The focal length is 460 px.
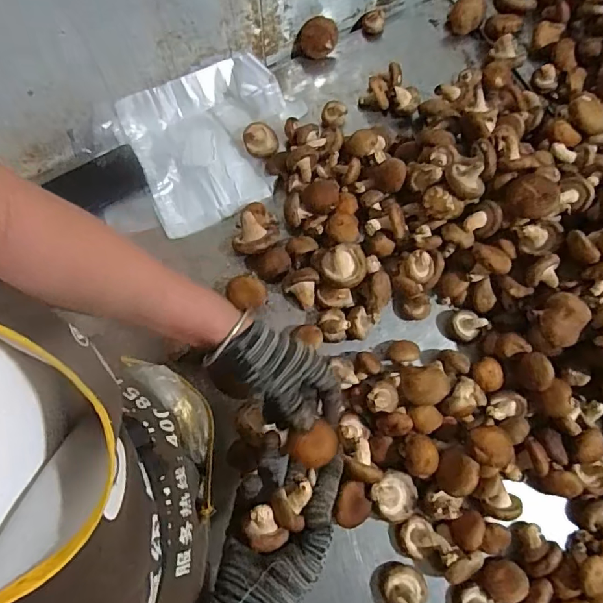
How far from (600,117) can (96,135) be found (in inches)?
26.50

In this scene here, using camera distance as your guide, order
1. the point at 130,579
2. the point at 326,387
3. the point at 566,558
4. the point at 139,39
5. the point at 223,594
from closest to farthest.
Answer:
the point at 130,579, the point at 223,594, the point at 326,387, the point at 566,558, the point at 139,39

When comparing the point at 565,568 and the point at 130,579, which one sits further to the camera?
the point at 565,568

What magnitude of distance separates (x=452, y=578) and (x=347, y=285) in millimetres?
341

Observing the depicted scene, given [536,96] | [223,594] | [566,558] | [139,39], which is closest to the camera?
[223,594]

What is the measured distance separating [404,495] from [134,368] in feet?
1.09

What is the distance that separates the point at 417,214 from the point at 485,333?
176mm

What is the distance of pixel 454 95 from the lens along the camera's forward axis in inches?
26.07

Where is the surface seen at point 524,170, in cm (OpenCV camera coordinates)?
(26.9, -15.8, 55.7)

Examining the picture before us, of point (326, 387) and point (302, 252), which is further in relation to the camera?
point (302, 252)

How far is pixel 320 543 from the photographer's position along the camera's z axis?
1.288ft

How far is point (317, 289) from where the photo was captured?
0.61 m

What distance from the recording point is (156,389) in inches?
17.15

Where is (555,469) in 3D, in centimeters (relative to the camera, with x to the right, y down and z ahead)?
(28.7, 18.9, 52.6)

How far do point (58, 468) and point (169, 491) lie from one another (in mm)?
166

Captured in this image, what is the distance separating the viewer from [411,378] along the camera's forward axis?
0.55 metres

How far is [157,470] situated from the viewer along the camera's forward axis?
35.2cm

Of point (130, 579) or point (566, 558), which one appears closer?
point (130, 579)

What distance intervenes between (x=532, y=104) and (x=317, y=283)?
399 millimetres

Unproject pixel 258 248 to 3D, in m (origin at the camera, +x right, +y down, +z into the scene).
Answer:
(-0.055, -0.069, 0.599)

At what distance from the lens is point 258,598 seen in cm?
37.7

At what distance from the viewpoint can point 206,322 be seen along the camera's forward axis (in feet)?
1.33

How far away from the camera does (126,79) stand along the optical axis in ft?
2.00
